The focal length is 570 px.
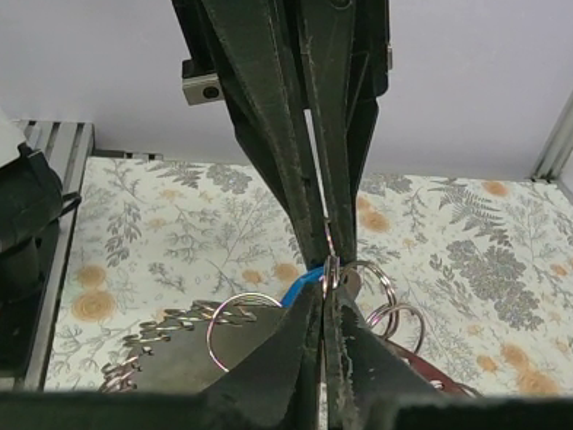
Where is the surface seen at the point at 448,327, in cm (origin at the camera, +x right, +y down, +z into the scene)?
(17.8, 12.3, 61.3)

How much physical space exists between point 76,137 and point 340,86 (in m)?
0.678

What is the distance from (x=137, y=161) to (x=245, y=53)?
2.035 feet

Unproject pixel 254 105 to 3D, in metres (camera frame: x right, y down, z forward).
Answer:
(-0.009, -0.031, 0.164)

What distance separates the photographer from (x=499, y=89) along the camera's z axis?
2.781ft

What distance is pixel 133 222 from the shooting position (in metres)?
0.663

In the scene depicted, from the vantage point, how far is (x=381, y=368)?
89 mm

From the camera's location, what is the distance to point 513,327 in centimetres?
62.6

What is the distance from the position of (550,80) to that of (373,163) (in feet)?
0.978

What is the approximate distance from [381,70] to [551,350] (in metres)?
0.519

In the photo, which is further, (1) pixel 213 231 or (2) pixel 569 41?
(2) pixel 569 41

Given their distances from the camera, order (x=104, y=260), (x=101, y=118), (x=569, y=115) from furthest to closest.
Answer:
(x=569, y=115)
(x=101, y=118)
(x=104, y=260)

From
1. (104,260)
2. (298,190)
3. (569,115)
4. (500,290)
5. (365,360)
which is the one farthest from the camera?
(569,115)

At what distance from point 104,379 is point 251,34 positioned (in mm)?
415

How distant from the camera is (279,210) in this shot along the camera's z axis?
0.722m

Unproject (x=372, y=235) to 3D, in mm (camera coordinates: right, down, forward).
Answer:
(109, 26, 716)

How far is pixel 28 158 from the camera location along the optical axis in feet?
1.572

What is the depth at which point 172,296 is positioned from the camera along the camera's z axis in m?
0.587

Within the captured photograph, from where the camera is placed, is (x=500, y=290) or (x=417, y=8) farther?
(x=417, y=8)

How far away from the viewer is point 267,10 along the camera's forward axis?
158 millimetres

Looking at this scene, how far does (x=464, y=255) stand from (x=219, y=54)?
59.0cm

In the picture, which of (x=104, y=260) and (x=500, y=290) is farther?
(x=500, y=290)

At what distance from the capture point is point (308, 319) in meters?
0.116
